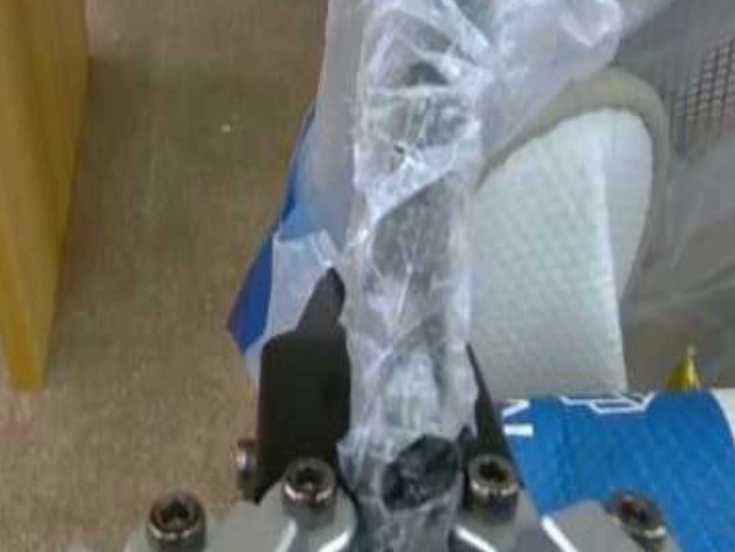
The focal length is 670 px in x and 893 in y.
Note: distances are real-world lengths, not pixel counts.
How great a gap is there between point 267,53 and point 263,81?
4.7cm

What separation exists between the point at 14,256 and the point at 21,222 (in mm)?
25

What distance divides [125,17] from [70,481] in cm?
51.7

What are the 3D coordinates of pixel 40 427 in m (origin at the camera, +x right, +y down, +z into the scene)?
(-0.267, 0.092, 0.517)

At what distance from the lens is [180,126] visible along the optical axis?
74.7 cm

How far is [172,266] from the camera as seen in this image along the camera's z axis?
24.94 inches

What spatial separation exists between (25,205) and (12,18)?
0.10m

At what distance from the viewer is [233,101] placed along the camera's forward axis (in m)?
0.79

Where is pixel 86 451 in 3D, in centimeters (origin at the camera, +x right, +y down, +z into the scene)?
(-22.6, 10.6, 51.4)

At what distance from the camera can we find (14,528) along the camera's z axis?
46.9 centimetres

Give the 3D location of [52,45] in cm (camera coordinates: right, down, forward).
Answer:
(-28.3, -15.6, 58.4)

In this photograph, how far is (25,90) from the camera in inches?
19.16

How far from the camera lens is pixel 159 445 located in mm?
528

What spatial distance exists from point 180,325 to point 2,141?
0.21 metres

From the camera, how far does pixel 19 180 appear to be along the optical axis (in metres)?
0.47

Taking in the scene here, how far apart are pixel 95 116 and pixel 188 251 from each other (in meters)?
0.19

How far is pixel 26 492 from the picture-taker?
0.49 m

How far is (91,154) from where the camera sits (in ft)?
2.29
